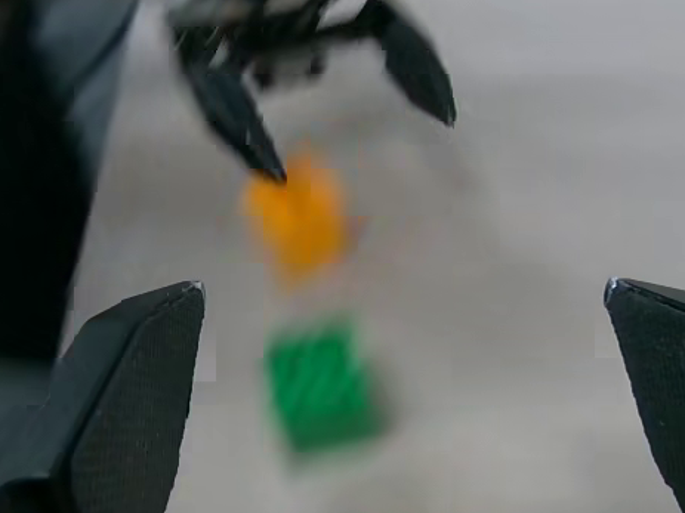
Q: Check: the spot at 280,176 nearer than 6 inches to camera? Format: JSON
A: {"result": false}
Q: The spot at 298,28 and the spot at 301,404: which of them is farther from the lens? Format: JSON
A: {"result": "spot at 298,28"}
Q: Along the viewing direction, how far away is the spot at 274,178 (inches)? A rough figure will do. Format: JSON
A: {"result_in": 9}
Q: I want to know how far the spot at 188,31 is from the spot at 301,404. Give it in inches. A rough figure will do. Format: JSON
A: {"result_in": 6}
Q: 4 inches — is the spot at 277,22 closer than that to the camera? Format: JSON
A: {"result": false}
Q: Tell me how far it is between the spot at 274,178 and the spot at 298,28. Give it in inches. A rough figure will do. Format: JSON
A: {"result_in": 3}
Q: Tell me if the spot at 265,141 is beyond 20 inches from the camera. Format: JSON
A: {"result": false}
